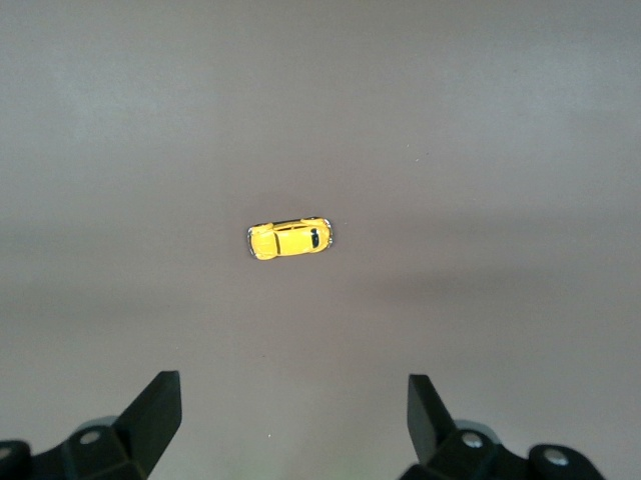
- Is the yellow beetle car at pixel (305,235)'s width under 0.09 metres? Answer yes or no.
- Yes.
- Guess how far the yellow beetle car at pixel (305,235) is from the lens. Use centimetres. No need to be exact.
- 50 centimetres.
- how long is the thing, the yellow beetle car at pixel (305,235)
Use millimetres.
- 111 millimetres.
